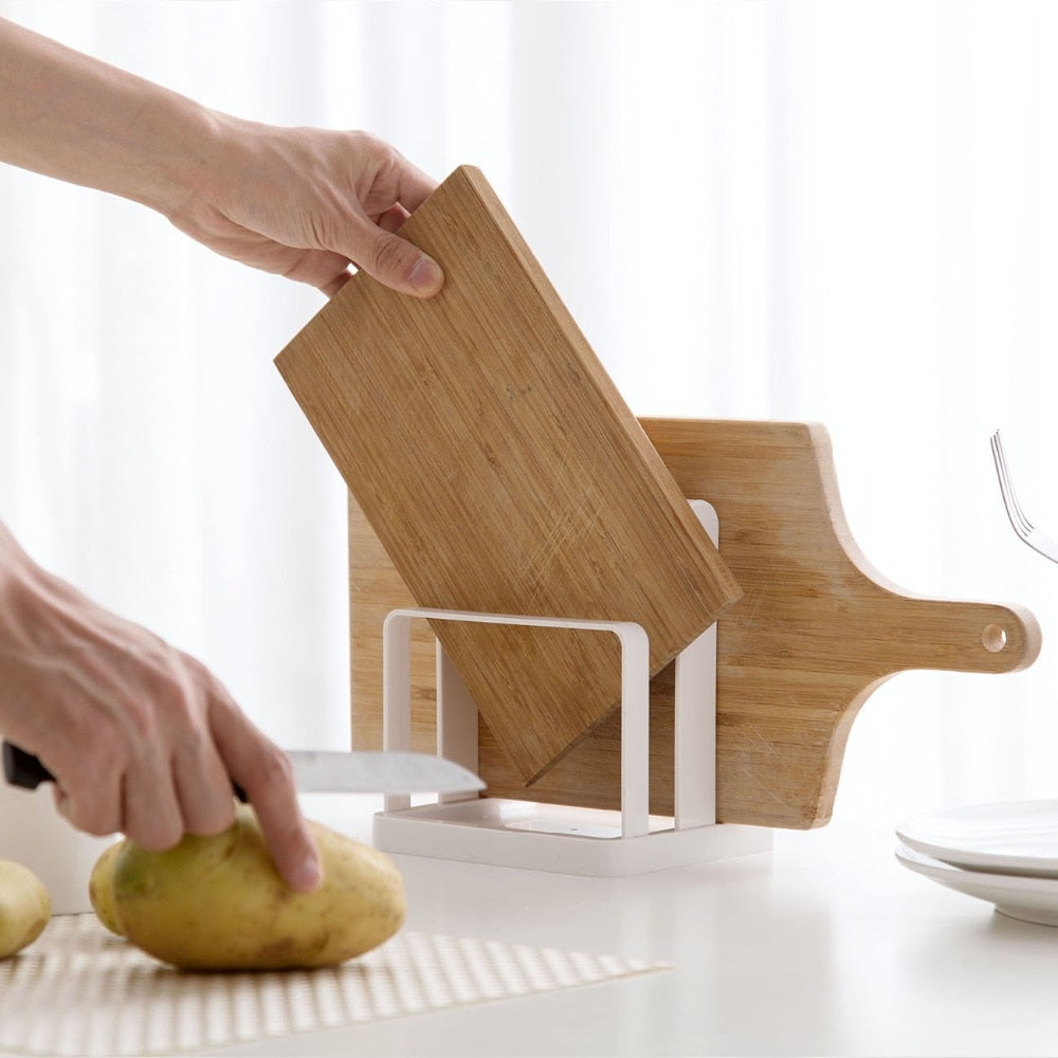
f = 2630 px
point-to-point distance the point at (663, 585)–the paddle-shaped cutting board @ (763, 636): 8 cm.
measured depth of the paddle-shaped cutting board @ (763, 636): 141 cm.
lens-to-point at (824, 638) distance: 139 cm.
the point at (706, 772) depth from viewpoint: 141 cm.
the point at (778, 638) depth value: 141 cm.
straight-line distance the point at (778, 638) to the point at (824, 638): 3 cm.
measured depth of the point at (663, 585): 136 cm.
